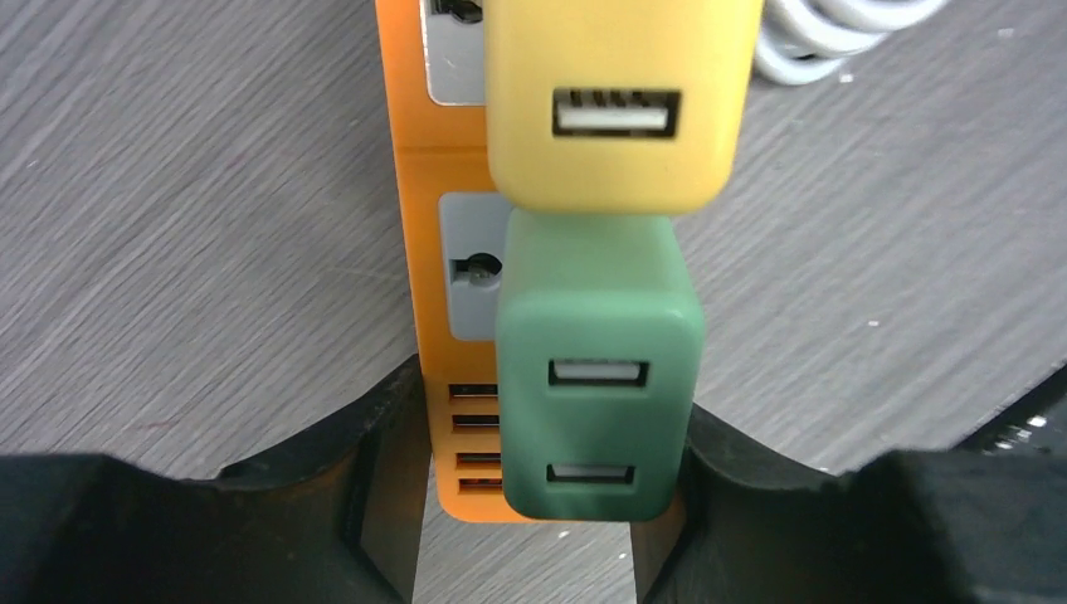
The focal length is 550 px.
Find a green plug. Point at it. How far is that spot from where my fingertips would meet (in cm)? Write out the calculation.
Where the fingertips would meet: at (524, 371), depth ≈ 14.9 cm
Green plug: at (598, 311), depth ≈ 6.6 cm
Forward = object depth - fingertip depth = 6.6 - 14.9 = -8.3 cm
Right of the fingertips ≈ 1.0 cm
Down from the fingertips ≈ -1.7 cm
Straight-line distance = sqrt(forward^2 + right^2 + down^2) = sqrt((-8.3)^2 + 1.0^2 + (-1.7)^2) = 8.5 cm
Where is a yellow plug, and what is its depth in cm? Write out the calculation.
Pixel: (617, 74)
Edge pixels: (486, 107), (742, 107)
Size in the image = 742 - 486 = 256 px
Real size ≈ 3.0 cm
Distance from the camera = focal length * real size / size in the image = 550 * 3.0 / 256 = 6.4 cm
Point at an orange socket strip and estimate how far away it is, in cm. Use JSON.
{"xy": [438, 132], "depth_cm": 9.6}
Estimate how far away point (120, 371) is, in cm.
16.2
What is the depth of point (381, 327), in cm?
16.5
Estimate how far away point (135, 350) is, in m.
0.161
